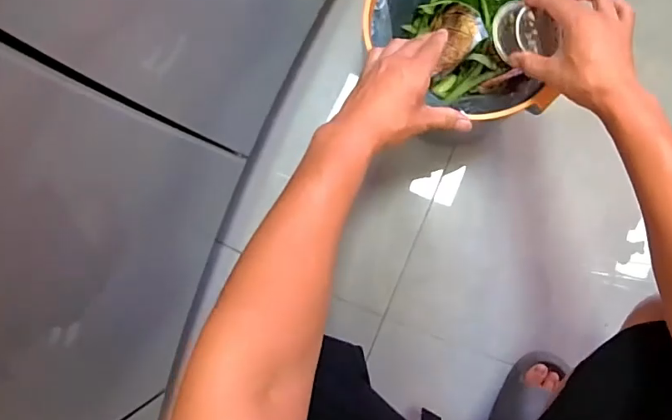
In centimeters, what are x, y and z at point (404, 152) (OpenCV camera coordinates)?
(11.0, -9.3, 81.8)

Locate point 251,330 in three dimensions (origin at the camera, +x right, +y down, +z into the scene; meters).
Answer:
(-0.059, 0.081, 0.337)

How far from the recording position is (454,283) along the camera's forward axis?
79.4cm

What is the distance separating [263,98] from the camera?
29.71 inches

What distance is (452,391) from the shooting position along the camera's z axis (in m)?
0.762

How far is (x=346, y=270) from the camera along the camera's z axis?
819 millimetres

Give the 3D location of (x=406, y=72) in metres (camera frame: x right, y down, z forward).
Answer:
(0.066, -0.130, 0.471)

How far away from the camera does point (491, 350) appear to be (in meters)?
0.779

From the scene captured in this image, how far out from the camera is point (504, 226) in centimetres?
80.0

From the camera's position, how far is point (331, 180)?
41.7 centimetres

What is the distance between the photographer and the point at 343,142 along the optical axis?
44.3 cm

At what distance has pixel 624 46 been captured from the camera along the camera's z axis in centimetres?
41.9
